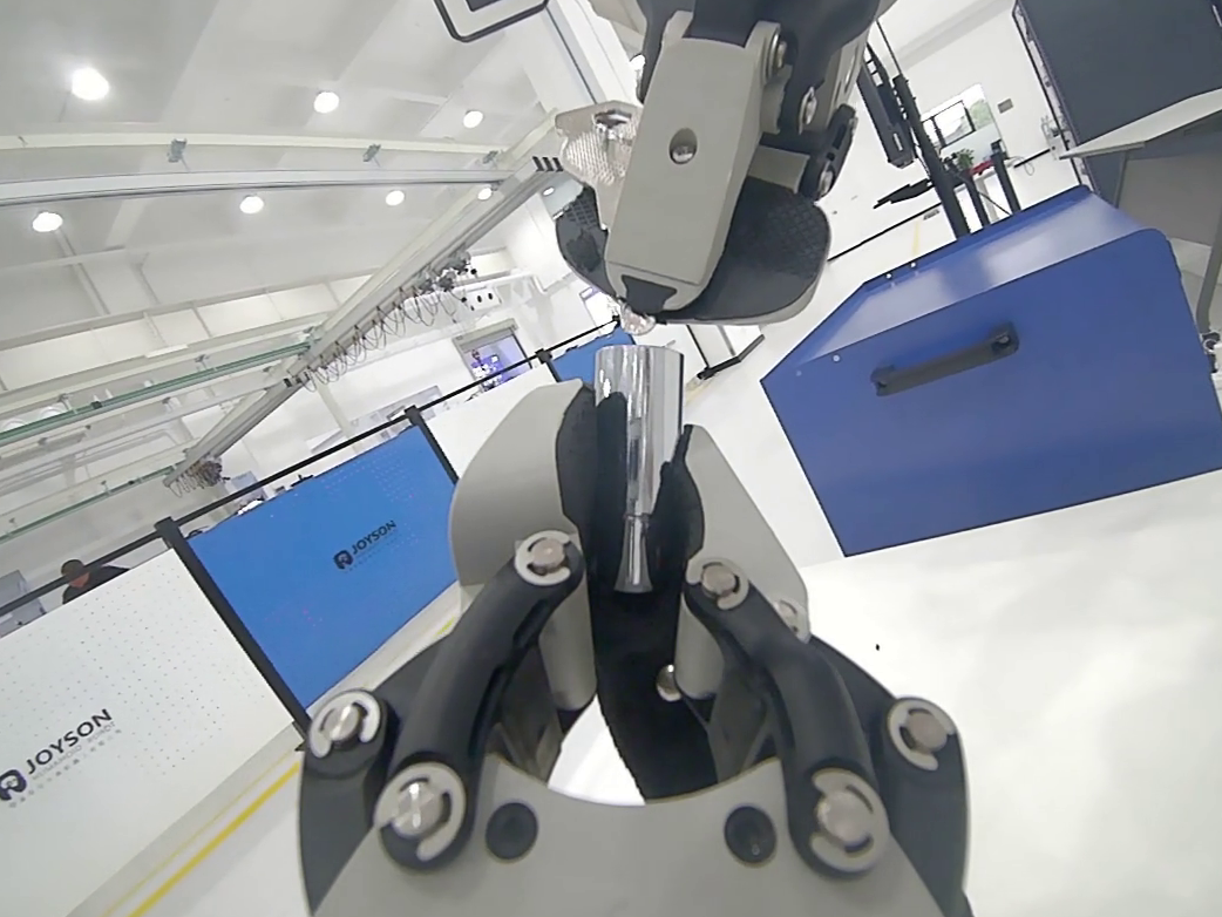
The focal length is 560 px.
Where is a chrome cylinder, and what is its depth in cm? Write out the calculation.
Pixel: (644, 374)
Opposite edges: (639, 345), (639, 592)
Span in pixels = 592 − 345 = 247 px
Real span ≈ 5.1 cm
Distance = focal length × real span ÷ span in pixels = 560 × 5.1 ÷ 247 = 11.6 cm
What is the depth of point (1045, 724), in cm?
34.3
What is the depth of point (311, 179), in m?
4.607
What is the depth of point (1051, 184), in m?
4.537
